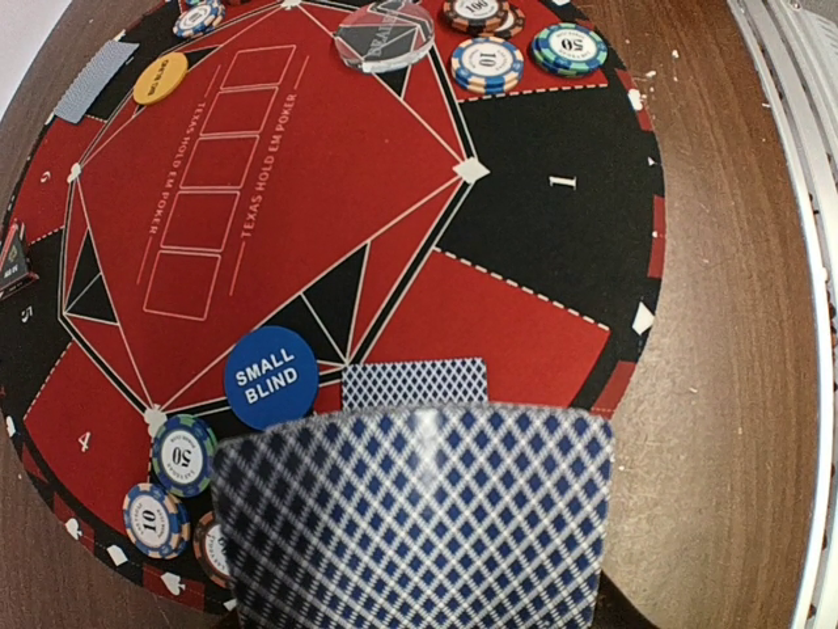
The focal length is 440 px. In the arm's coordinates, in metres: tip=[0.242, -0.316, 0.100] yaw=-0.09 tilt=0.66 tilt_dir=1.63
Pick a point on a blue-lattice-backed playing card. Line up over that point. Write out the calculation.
Blue-lattice-backed playing card: pixel (419, 526)
Spot straight below the gripper: (435, 556)
Error right in the image ≈ 0.002 m
Error up in the image ≈ 0.014 m
Image right, in the arm's axes = (cos(yaw), sin(yaw)) = (cos(-0.09), sin(-0.09)) = (0.996, -0.090)
Image up, in the arm's axes = (-sin(yaw), cos(yaw)) = (0.090, 0.996)
Move = error right × image right + error up × image up = 0.002 × (0.996, -0.090) + 0.014 × (0.090, 0.996) = (0.003, 0.014) m
Target = tip + move = (0.242, -0.316) + (0.003, 0.014) = (0.245, -0.302) m
Length of the move = √(0.003² + 0.014²) = 0.014 m
Already lined up (within 0.02 m)? 0.014 < 0.02, so yes
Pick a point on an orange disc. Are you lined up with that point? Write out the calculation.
Orange disc: pixel (160, 77)
Spot straight below the gripper: (435, 556)
Error right in the image ≈ -0.207 m
Error up in the image ≈ 0.260 m
Image right, in the arm's axes = (cos(yaw), sin(yaw)) = (cos(-0.09), sin(-0.09)) = (0.996, -0.090)
Image up, in the arm's axes = (-sin(yaw), cos(yaw)) = (0.090, 0.996)
Move = error right × image right + error up × image up = -0.207 × (0.996, -0.090) + 0.260 × (0.090, 0.996) = (-0.183, 0.278) m
Target = tip + move = (0.242, -0.316) + (-0.183, 0.278) = (0.059, -0.038) m
Length of the move = √((-0.183)² + 0.278²) = 0.333 m
Lined up (within 0.02 m)? 0.333 ≥ 0.02, so no
